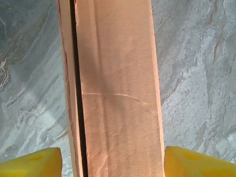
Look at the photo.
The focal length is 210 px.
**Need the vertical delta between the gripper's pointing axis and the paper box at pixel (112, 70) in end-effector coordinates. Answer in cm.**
3.3 up

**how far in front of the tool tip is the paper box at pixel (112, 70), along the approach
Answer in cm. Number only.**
2.5

